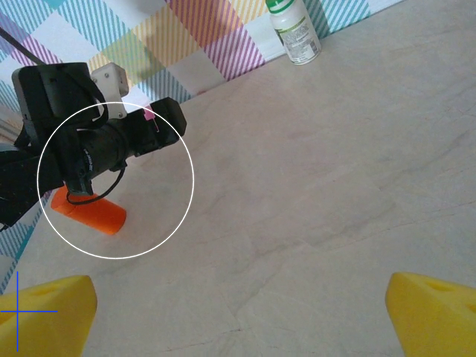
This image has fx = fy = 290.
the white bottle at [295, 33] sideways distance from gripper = Right by 84 mm
